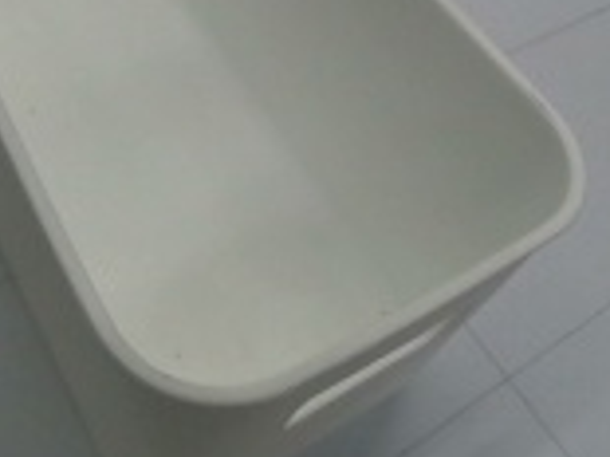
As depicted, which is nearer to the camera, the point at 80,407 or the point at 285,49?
the point at 80,407

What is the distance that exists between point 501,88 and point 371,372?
64 mm

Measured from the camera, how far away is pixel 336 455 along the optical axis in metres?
0.223

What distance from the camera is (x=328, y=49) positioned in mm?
223

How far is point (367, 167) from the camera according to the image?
230 mm

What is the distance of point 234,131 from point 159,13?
5.5 centimetres

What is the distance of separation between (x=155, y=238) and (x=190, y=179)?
2.2cm

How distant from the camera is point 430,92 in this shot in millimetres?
195

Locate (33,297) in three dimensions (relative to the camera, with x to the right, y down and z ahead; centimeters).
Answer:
(-6.1, 1.5, 19.8)

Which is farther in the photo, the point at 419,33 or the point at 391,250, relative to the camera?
the point at 391,250

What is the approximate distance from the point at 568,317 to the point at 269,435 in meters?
0.127

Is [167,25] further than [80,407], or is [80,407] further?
[167,25]

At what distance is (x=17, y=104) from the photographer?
0.843ft

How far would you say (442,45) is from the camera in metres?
0.184

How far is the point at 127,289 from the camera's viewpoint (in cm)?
23.5

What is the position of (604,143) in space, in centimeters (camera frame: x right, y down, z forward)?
(10.4, -3.0, 29.5)

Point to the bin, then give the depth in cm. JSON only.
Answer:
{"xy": [277, 147], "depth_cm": 26.5}

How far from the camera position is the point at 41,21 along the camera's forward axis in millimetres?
275
